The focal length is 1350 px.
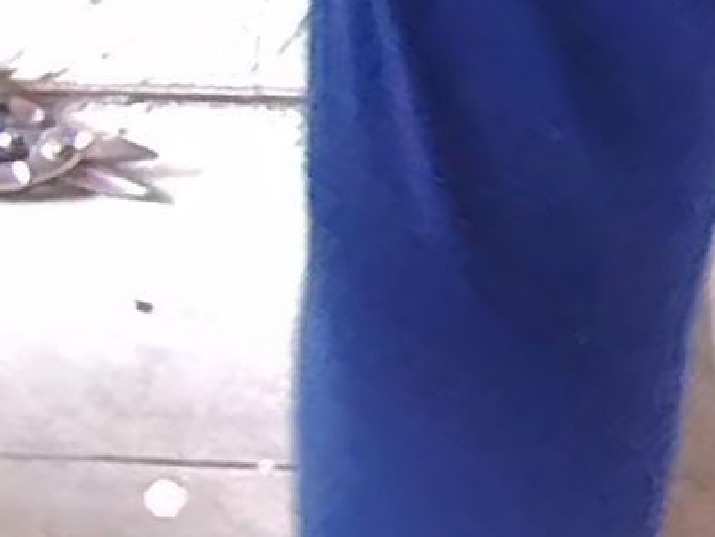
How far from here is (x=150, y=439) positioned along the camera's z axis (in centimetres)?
65.3

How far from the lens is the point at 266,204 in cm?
74.8

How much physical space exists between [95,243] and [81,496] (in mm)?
155

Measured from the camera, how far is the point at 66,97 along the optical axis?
0.795 metres

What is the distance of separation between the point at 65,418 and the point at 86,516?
0.054 metres

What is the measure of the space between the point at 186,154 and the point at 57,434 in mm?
192

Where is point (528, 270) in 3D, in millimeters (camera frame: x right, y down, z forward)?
(29, 0, 227)

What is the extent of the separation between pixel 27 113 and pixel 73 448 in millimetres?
221

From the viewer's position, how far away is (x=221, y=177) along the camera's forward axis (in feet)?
2.506

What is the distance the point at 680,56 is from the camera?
0.714 feet

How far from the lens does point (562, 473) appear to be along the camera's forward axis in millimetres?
262

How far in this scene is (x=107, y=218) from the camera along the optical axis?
0.744 meters

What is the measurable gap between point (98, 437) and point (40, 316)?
8.0cm

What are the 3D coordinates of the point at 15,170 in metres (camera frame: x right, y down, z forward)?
(-0.190, -0.054, 0.743)

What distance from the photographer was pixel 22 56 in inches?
31.50

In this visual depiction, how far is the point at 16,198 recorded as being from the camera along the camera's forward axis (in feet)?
2.446

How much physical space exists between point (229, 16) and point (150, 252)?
181 millimetres

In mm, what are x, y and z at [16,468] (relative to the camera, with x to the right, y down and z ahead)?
(-162, 95, 642)
